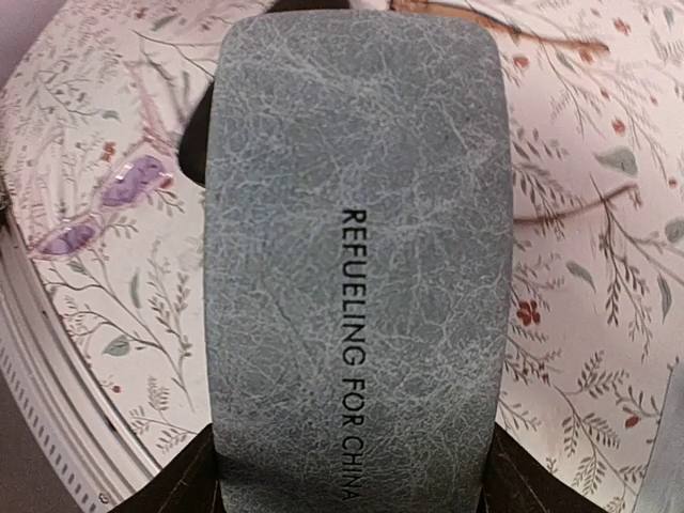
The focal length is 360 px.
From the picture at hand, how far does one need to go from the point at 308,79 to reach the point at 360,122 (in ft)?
0.048

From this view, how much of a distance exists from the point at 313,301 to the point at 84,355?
10.43 inches

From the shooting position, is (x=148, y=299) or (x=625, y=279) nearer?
(x=625, y=279)

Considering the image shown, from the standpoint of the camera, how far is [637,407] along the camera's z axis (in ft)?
0.509

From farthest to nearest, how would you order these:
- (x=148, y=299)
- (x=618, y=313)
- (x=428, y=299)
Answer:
1. (x=148, y=299)
2. (x=618, y=313)
3. (x=428, y=299)

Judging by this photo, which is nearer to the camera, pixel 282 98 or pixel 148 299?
pixel 282 98

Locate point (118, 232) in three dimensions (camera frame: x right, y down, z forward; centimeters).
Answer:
(-16.9, -1.6, 23.7)

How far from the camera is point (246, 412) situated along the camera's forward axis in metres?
0.071

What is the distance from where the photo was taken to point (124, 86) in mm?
262

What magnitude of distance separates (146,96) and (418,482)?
31.4cm

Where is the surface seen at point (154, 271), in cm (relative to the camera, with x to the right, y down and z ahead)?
(-12.9, 1.2, 22.6)

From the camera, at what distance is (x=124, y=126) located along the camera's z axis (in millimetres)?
253

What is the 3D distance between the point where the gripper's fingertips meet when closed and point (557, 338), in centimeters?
14.0

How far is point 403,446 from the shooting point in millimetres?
70

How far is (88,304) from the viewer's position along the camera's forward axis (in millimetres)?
236

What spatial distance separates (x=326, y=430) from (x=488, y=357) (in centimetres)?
3.7

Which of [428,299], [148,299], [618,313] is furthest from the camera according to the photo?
[148,299]

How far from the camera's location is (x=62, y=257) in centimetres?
24.8

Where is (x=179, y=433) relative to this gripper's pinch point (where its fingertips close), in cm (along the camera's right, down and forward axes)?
(-11.1, 6.7, 11.3)

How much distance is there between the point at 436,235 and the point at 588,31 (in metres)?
0.257

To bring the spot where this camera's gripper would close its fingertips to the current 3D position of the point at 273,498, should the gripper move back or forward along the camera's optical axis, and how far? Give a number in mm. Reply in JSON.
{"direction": "back", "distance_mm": 22}

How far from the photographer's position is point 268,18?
0.069 meters

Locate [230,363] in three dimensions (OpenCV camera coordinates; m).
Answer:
(-0.024, 0.023, 0.071)

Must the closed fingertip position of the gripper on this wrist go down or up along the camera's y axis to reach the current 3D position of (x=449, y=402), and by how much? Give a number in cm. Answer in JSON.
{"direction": "up", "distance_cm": 2.2}

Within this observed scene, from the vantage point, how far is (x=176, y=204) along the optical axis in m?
0.229
